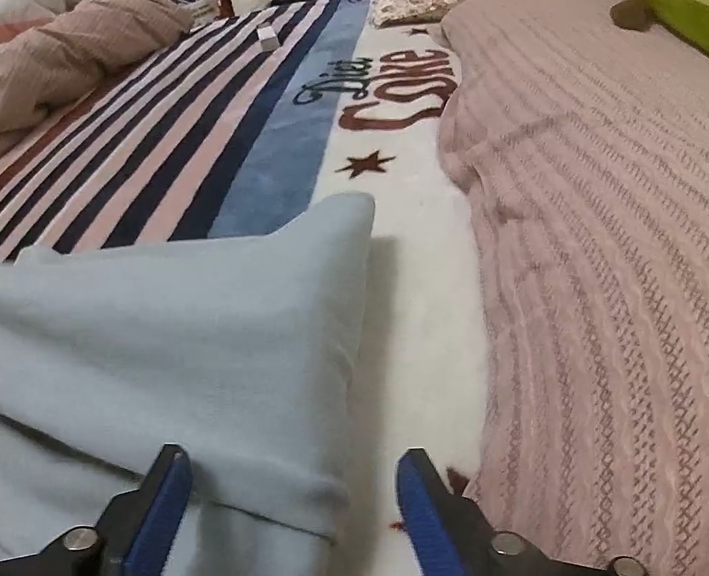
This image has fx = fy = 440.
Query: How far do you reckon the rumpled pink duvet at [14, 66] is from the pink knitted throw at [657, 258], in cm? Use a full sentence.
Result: As the crow flies, the rumpled pink duvet at [14, 66] to the pink knitted throw at [657, 258] is 89 centimetres.
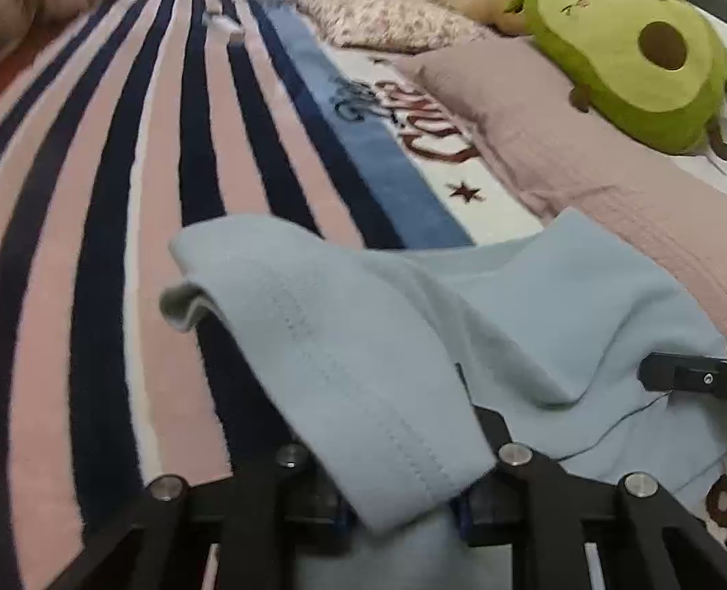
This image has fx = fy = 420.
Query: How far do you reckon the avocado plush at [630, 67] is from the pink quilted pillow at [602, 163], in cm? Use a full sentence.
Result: As the crow flies, the avocado plush at [630, 67] to the pink quilted pillow at [602, 163] is 23 centimetres.
